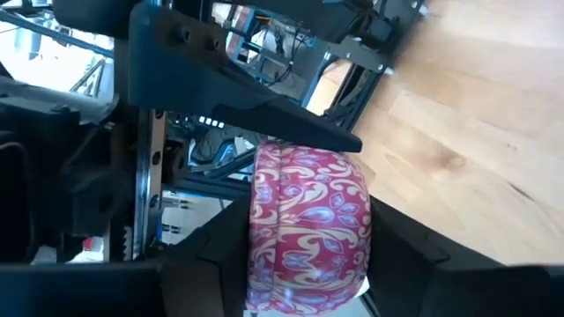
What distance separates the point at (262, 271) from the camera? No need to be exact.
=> It's about 8 cm away.
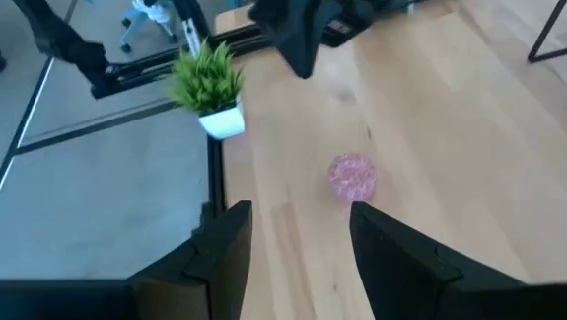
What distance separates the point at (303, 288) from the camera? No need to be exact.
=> It's about 39 cm away.
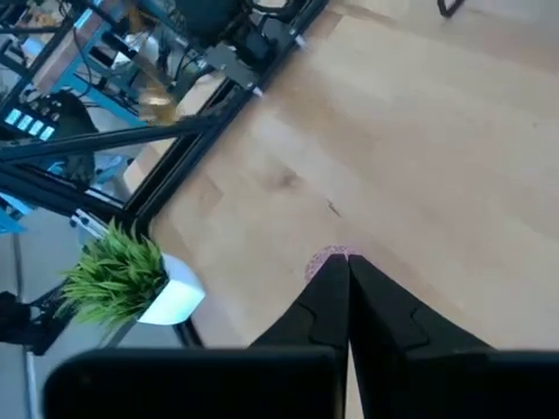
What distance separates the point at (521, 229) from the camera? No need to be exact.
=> It's about 31 cm away.
